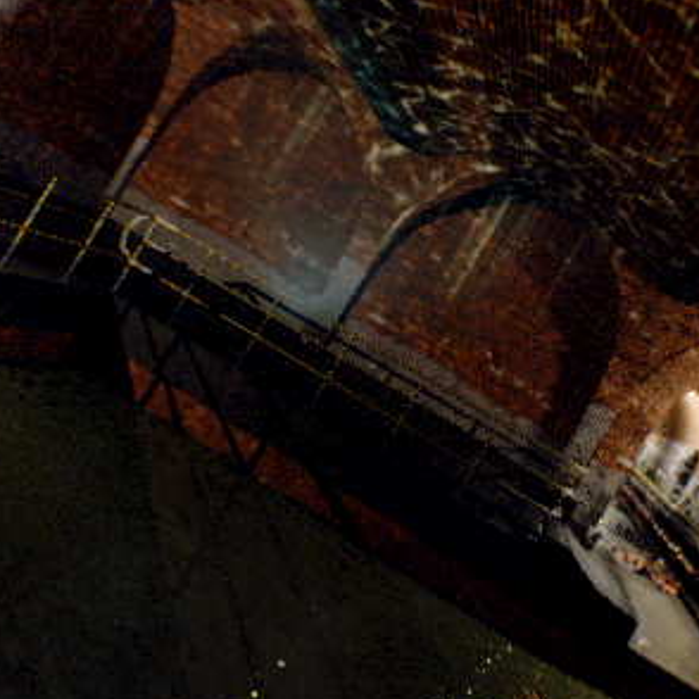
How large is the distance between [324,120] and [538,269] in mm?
4762

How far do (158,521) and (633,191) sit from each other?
8236mm

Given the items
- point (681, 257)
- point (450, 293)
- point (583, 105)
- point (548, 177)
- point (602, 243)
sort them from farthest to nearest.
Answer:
point (450, 293)
point (602, 243)
point (548, 177)
point (681, 257)
point (583, 105)

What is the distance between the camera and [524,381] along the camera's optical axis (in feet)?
42.4

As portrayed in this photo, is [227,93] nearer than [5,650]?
No

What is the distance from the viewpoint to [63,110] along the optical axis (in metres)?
12.7

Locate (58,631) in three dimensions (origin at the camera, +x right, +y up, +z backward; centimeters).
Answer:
(-398, -397, -1211)

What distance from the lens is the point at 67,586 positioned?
12.3 metres

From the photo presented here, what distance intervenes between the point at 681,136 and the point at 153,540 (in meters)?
9.32

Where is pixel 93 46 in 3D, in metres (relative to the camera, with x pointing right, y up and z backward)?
(-3.78, 4.70, -12.44)

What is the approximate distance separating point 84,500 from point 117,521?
0.60 metres

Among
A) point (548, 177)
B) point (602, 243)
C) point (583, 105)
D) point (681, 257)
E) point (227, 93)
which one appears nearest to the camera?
point (583, 105)

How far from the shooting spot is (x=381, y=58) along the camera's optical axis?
8890mm

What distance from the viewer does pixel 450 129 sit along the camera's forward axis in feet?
35.3

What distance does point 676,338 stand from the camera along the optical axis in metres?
11.7

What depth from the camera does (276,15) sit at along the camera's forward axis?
1130 centimetres

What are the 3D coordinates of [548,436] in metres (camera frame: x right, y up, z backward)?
(3.48, -1.47, -12.79)

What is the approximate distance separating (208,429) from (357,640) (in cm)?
375

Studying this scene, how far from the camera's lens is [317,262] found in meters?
13.9

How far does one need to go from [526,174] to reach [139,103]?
278 inches

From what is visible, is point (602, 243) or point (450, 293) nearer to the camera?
point (602, 243)

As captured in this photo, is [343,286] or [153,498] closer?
[153,498]

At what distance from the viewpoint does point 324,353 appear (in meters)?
13.7
